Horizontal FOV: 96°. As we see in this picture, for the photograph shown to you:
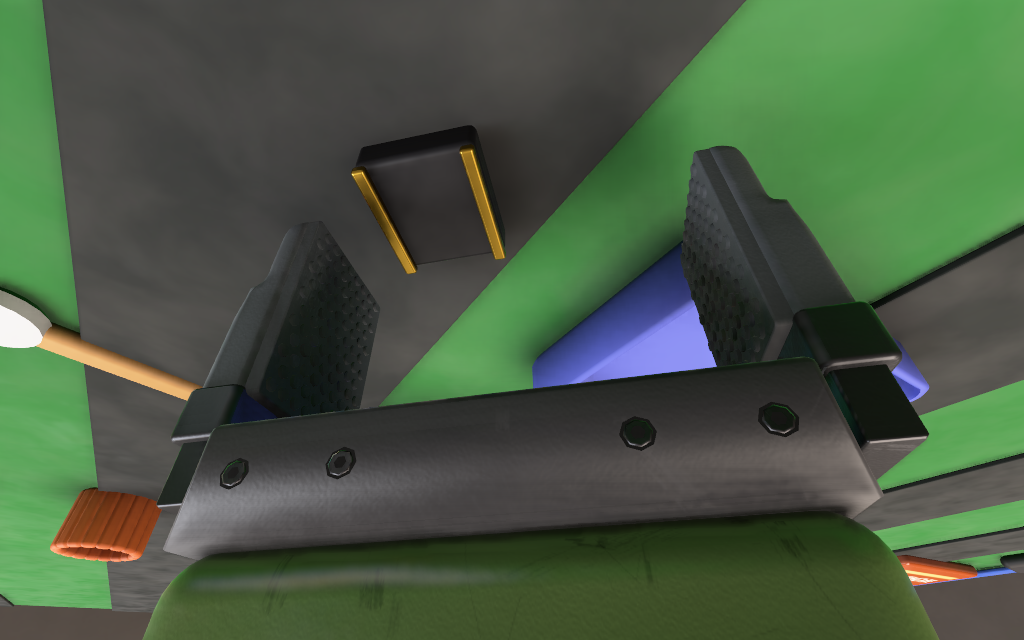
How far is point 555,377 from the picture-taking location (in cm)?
19.6

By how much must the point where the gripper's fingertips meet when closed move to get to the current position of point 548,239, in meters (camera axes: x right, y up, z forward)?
(0.013, 0.006, 0.032)

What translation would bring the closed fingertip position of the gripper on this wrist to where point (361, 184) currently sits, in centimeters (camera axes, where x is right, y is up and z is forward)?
(-4.0, 1.5, -0.5)

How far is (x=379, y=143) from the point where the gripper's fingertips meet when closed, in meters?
0.046

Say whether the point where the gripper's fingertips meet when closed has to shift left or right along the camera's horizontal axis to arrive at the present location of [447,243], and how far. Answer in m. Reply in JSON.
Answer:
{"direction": "left", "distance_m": 0.020}

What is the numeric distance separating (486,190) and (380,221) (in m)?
0.033

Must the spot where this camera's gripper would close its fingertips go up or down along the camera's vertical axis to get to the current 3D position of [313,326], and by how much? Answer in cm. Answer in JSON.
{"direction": "down", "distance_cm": 2.4}

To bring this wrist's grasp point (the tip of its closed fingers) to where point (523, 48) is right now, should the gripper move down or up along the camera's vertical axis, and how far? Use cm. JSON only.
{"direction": "up", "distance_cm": 4.3}

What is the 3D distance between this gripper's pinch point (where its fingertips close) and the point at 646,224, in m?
0.055

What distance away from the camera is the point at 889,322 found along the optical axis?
7.76 inches

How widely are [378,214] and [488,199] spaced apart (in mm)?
32

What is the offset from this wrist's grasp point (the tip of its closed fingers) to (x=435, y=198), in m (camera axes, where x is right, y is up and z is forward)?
(-0.022, 0.013, 0.002)

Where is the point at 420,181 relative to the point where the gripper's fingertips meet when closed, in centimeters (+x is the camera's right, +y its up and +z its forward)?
(-2.5, 1.6, -0.2)

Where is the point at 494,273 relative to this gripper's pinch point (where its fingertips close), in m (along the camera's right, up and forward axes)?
(-0.006, -0.005, 0.040)

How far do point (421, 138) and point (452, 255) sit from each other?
0.124 ft

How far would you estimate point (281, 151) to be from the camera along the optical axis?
0.424 ft

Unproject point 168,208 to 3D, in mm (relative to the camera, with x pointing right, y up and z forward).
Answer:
(-108, 35, 144)

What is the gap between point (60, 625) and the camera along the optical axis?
1226mm

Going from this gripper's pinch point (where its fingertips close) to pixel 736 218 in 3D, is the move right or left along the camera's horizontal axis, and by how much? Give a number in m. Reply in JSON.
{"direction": "right", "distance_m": 0.045}

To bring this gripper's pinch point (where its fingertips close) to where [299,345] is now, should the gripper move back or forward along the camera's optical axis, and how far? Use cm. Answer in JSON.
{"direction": "back", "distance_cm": 2.5}
